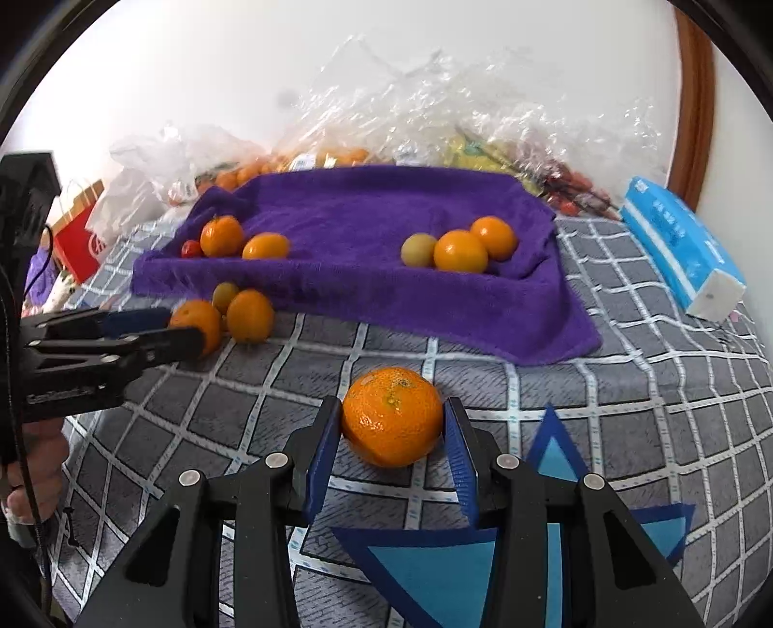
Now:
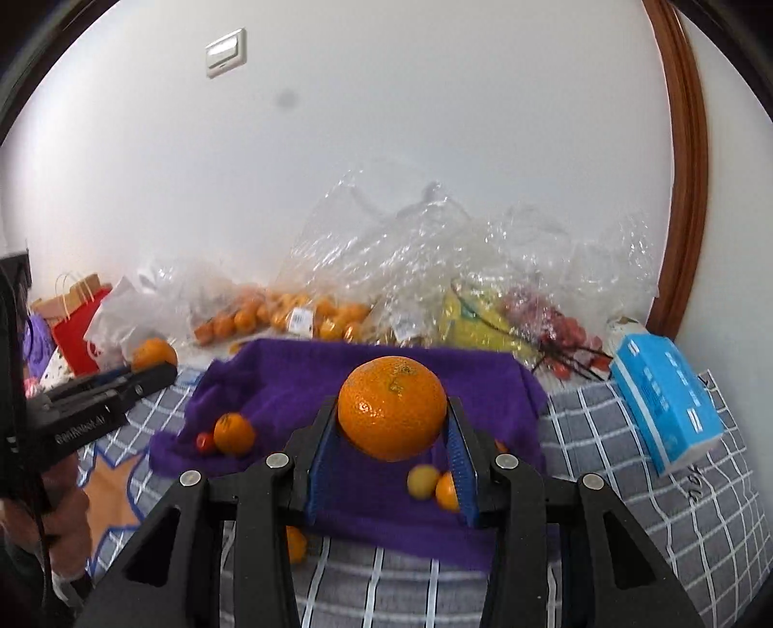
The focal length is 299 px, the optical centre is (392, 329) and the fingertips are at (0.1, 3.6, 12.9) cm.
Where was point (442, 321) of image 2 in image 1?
[445, 153]
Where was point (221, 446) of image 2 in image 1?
[208, 250]
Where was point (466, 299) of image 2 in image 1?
[471, 137]
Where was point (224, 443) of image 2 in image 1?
[211, 246]
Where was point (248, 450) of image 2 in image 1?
[236, 250]
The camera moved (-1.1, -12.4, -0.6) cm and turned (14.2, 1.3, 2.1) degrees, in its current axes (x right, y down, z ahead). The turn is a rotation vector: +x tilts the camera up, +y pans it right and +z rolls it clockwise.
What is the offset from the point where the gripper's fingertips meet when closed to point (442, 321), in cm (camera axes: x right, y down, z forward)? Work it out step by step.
In image 1: (445, 153)
Lens distortion: too large to triangulate
Depth: about 37.0 cm
Right of the camera = (x - centre x) * depth / focal length = (442 - 392) * 37.0 / 299 = 6.2 cm
Down from the camera = (y - centre y) * depth / focal length = (321 - 329) * 37.0 / 299 = -1.0 cm
Offset = (right, down, depth) - fingertips = (6.2, -1.0, 37.0) - (0.1, 3.6, 12.9) = (6.1, -4.6, 24.1) cm
Would closing now pinch that exact spot? no
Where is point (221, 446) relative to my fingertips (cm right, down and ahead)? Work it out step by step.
In image 1: (208, 250)
Lens distortion: too large to triangulate
Depth: about 24.0 cm
Right of the camera: about -16.6 cm
Down from the camera: about 11.4 cm
Offset = (right, down, depth) - fingertips = (-16.6, 11.4, 24.0) - (0.1, 3.6, 12.9) = (-16.7, 7.8, 11.1) cm
Would closing now pinch that exact spot? no
